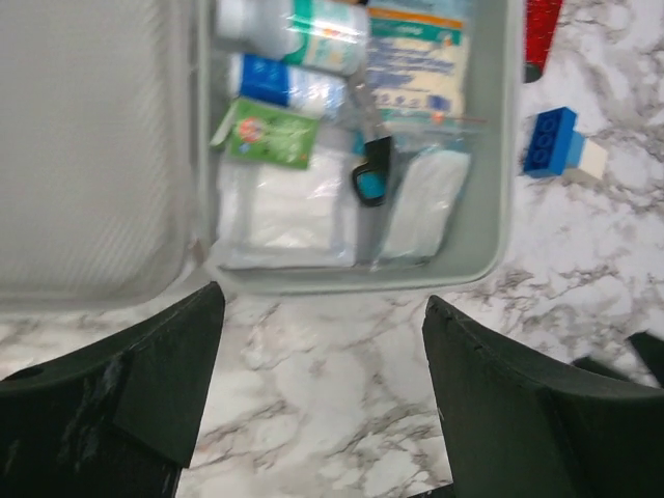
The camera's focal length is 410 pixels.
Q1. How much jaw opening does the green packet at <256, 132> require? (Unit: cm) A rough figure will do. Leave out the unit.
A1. 4

